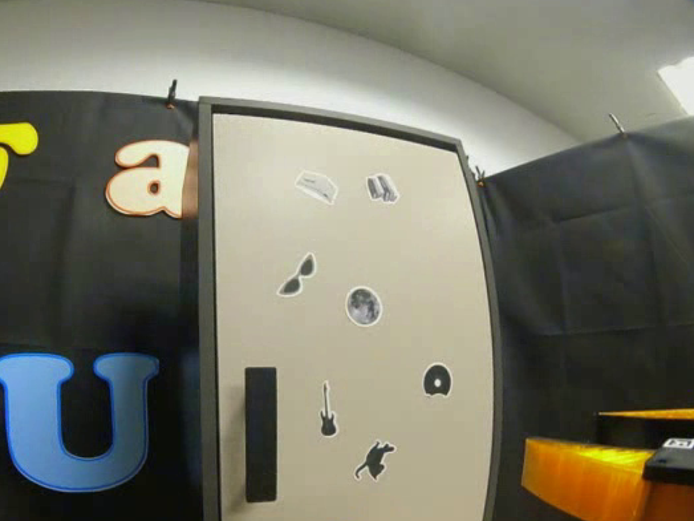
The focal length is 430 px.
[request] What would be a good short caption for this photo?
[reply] Stickered door beside colorful letters
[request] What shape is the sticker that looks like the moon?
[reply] Round
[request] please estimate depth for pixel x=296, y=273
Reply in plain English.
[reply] The depth is 42.7 cm.
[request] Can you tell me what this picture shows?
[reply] A pale door or panel with a dark frame and several black-and-white stickers stands between black fabric hangings, with colorful cutout letters on the left and orange gripper parts at the lower right.
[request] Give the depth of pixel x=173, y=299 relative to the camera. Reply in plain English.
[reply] Depth: 75.6 cm.
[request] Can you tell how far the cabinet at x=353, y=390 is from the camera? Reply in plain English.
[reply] About 41.1 cm.
